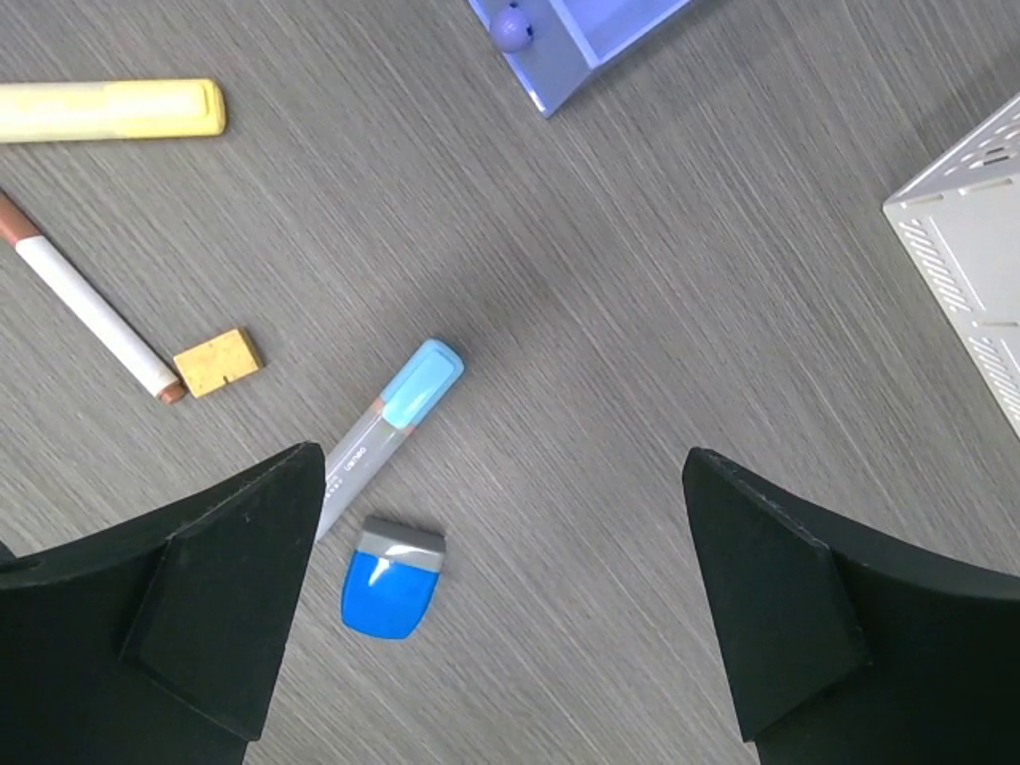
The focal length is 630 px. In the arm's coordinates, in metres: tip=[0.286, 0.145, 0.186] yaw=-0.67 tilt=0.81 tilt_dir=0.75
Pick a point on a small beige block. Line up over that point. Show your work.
Small beige block: pixel (225, 359)
Spot straight below the gripper: (451, 392)
Error right in the image ~ -0.105 m
Error up in the image ~ 0.016 m
Image right, in the arm's axes = (cos(yaw), sin(yaw)) = (cos(-0.67), sin(-0.67)) = (0.784, -0.621)
Image up, in the arm's axes = (-sin(yaw), cos(yaw)) = (0.621, 0.784)
Move = error right * image right + error up * image up = -0.105 * (0.784, -0.621) + 0.016 * (0.621, 0.784) = (-0.072, 0.078) m
Goal = tip + move = (0.286, 0.145) + (-0.072, 0.078) = (0.214, 0.223) m
Length of the move = sqrt((-0.072)**2 + 0.078**2) = 0.106 m
Lined up to begin with (within 0.02 m)? 0.106 >= 0.02, so no
